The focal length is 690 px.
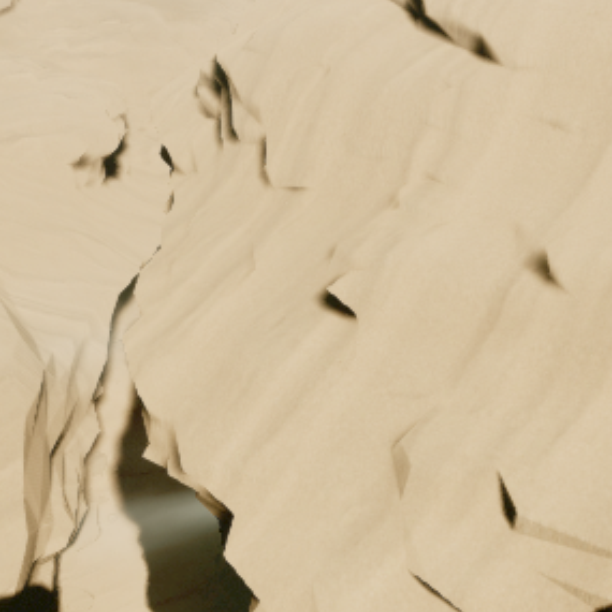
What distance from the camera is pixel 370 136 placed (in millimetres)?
7782

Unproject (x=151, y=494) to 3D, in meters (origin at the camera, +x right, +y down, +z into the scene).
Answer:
(-4.93, 5.84, 23.68)

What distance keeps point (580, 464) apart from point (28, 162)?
24.8 meters

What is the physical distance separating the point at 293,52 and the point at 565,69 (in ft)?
11.9

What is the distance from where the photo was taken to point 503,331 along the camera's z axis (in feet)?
19.5

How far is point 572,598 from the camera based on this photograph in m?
4.57

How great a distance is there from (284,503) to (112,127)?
2522 cm

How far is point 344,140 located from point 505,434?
4081 mm

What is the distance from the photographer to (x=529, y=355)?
5660 mm

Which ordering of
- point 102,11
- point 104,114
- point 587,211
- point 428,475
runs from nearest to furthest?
1. point 428,475
2. point 587,211
3. point 104,114
4. point 102,11

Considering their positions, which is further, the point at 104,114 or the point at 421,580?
the point at 104,114

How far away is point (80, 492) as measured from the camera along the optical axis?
69.2ft

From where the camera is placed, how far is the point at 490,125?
285 inches

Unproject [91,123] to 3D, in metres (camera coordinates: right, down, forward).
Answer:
(-8.65, -7.49, 27.25)

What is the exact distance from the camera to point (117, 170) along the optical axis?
1233 inches

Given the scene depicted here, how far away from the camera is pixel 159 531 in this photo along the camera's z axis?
2281 cm

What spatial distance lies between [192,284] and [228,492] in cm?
278

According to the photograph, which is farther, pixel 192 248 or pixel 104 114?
pixel 104 114

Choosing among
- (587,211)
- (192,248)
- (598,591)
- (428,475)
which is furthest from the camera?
(192,248)

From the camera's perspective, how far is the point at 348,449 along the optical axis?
5780 millimetres

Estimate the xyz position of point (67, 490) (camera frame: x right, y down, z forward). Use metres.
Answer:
(-6.35, 4.74, 19.78)

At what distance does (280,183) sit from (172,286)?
1.80 metres

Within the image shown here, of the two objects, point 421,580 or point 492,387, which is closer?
point 421,580
